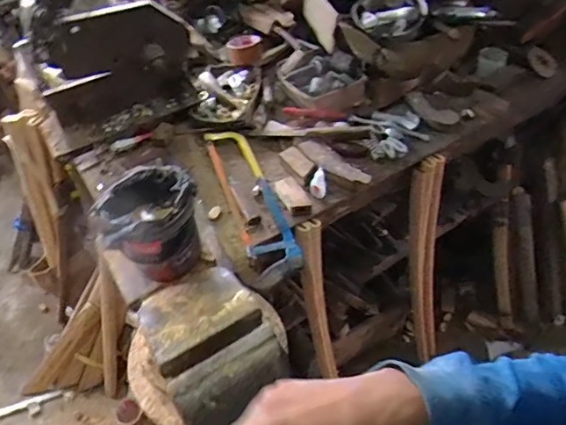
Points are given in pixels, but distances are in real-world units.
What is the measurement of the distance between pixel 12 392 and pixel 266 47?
4.397ft

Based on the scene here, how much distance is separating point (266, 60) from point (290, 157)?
451mm

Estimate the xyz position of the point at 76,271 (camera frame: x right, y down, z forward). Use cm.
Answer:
(-65.9, 18.9, 152.4)

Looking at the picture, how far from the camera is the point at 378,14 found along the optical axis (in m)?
1.291

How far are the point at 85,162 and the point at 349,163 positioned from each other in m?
0.629

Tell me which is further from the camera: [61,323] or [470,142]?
[61,323]

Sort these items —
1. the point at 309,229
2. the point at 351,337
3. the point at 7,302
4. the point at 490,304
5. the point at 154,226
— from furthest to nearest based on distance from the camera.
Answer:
the point at 490,304, the point at 7,302, the point at 351,337, the point at 309,229, the point at 154,226

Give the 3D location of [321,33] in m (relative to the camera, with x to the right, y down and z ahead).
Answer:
(0.105, -0.489, 1.341)

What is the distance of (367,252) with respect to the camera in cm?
153.7

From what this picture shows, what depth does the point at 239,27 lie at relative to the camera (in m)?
1.467

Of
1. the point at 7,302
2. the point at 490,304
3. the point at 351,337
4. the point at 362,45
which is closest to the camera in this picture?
the point at 362,45

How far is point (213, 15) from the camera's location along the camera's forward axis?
4.677ft

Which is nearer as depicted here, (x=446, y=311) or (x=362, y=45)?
(x=362, y=45)

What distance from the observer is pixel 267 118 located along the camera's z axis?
1.252 m

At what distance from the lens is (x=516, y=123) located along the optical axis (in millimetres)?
1671

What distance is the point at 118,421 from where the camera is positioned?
1450mm

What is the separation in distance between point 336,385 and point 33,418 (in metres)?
1.511

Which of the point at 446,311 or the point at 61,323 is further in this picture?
the point at 446,311

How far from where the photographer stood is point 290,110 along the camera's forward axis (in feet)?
4.103

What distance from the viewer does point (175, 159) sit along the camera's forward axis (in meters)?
1.151

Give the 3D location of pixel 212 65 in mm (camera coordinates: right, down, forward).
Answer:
(-193, -403, 1327)

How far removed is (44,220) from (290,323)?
31.31 inches

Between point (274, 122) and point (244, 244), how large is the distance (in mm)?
369
